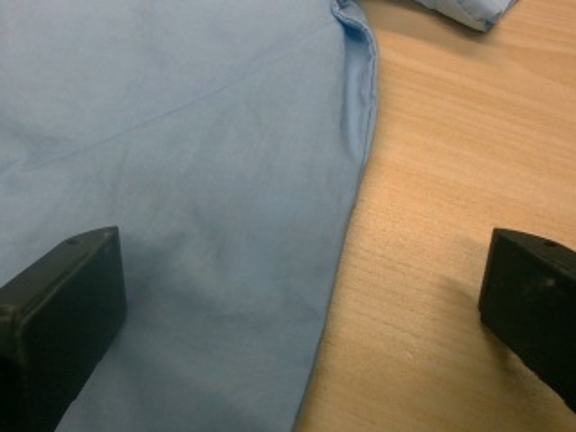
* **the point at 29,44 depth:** 5.4 in
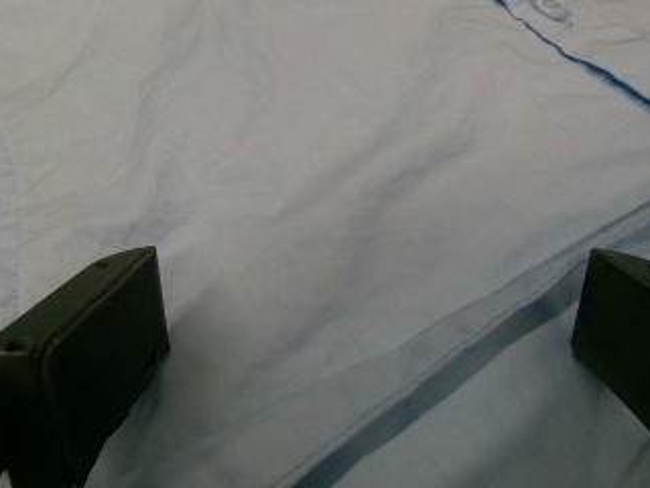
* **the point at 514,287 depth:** 4.0 in
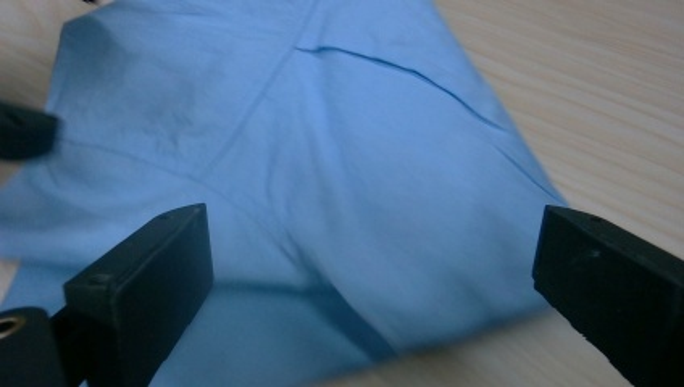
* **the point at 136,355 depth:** 2.3 in
